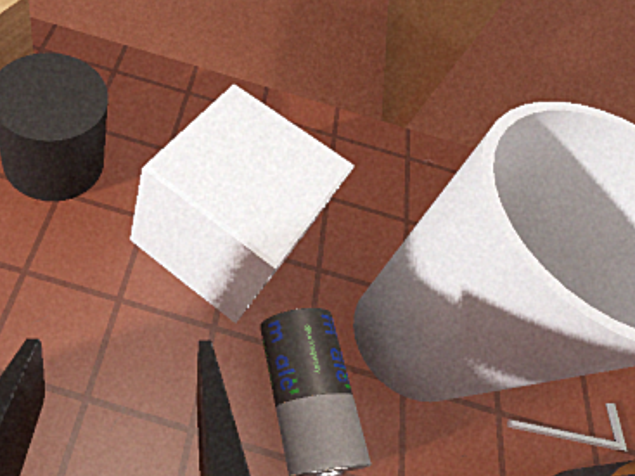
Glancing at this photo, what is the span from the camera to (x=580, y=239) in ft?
0.66

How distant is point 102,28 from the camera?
4.479ft

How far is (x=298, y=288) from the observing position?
229 millimetres

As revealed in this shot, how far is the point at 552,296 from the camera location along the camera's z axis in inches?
5.44

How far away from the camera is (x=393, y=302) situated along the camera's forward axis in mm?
194

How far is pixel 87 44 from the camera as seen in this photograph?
248 mm

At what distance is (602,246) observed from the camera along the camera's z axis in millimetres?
197
